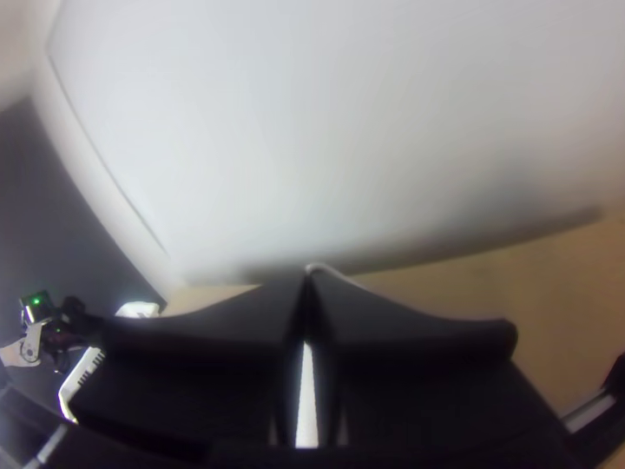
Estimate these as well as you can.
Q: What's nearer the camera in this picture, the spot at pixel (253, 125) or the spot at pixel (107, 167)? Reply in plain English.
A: The closer one is the spot at pixel (253, 125).
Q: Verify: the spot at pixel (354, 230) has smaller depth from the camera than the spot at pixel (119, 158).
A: Yep
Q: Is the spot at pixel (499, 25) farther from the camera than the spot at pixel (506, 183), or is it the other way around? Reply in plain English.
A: I think the spot at pixel (506, 183).
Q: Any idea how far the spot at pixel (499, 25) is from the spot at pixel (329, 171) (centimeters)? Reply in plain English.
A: I'd say 49.8 centimetres.
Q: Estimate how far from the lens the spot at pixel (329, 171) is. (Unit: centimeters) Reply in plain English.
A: About 69.1 centimetres from the camera.
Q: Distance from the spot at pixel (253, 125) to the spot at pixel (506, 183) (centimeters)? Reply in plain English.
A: Looks like 60.6 centimetres.
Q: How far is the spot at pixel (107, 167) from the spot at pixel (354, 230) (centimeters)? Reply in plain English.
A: Estimated: 111.5 centimetres.
